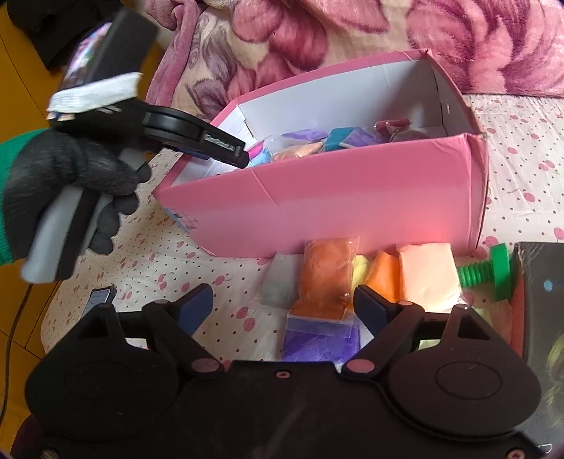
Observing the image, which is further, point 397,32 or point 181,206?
point 397,32

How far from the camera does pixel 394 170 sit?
5.31 inches

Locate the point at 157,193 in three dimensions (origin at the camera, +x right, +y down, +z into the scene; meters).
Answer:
(-0.122, -0.033, 0.232)

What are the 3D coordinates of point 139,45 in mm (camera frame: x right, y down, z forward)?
(-83, -105, 107)

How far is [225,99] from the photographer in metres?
0.546

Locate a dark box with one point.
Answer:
(539, 300)

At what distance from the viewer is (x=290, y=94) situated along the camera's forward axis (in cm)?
31.7

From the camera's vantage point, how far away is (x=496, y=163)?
0.662 feet

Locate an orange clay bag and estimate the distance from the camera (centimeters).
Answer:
[326, 279], 18.0 centimeters

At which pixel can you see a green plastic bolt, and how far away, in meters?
(488, 274), 0.132 meters

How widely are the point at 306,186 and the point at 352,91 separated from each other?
0.651 ft

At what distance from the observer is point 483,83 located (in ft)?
0.865

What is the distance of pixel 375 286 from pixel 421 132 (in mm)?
173

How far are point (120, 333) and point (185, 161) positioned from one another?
0.241 metres

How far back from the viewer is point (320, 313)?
0.172m

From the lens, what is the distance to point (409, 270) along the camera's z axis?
0.512 ft

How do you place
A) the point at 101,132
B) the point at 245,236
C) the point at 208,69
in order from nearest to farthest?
the point at 101,132 < the point at 245,236 < the point at 208,69

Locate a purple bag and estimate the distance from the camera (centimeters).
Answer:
(317, 343), 16.5 centimeters

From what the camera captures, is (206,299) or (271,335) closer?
(206,299)

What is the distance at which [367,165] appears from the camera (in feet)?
0.457

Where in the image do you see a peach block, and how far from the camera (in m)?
[428, 272], 0.149 m

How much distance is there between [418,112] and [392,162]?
0.210 meters

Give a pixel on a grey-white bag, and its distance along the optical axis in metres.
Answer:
(280, 282), 0.212 metres
